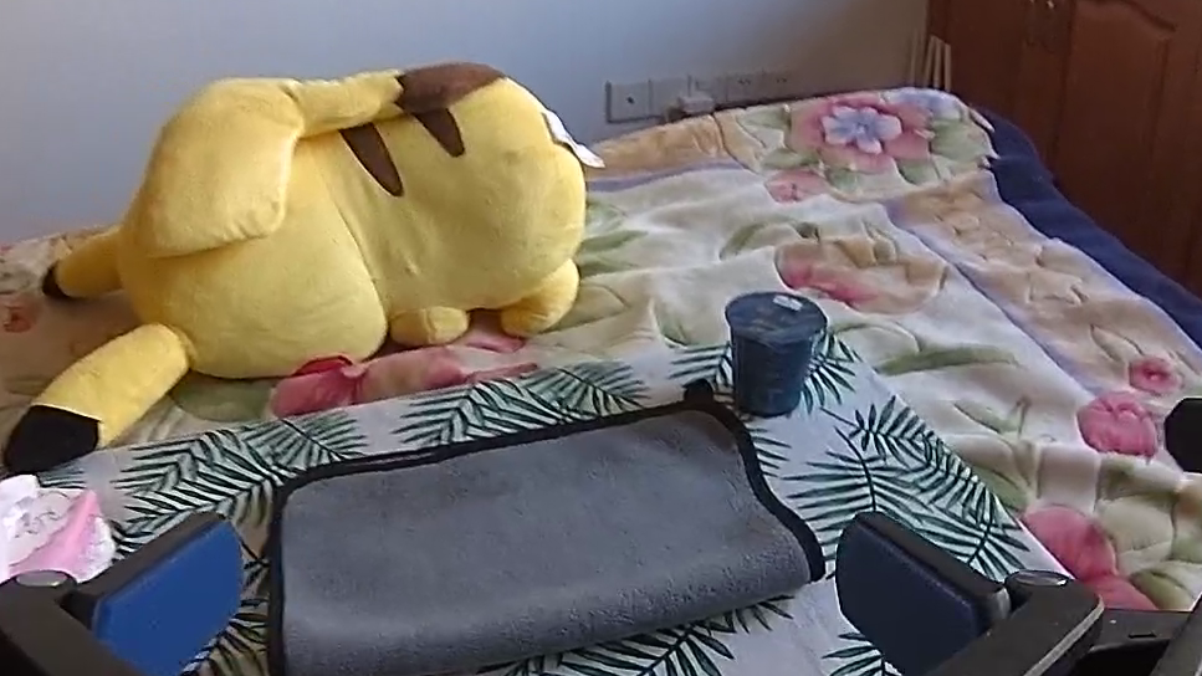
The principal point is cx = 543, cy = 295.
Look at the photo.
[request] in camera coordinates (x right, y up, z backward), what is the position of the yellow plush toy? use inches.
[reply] -7.4, 2.5, -26.6
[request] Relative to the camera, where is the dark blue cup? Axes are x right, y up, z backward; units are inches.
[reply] 5.8, -0.5, -23.4
